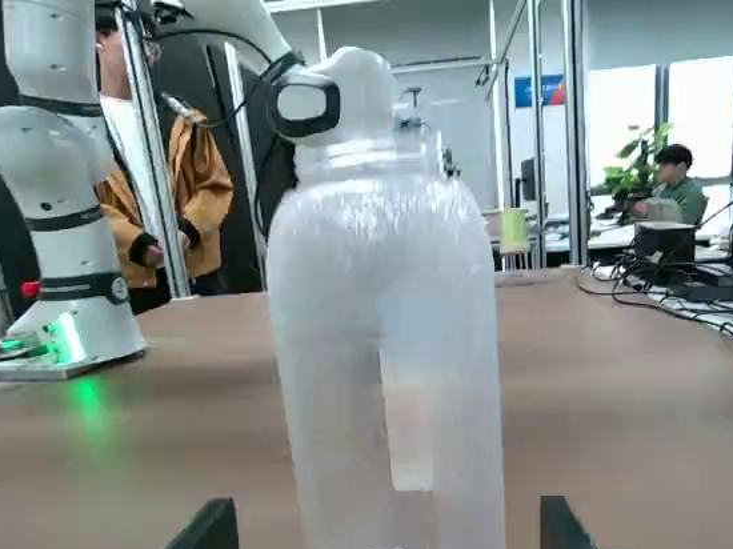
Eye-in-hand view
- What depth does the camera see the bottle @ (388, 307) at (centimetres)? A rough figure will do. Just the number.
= 17
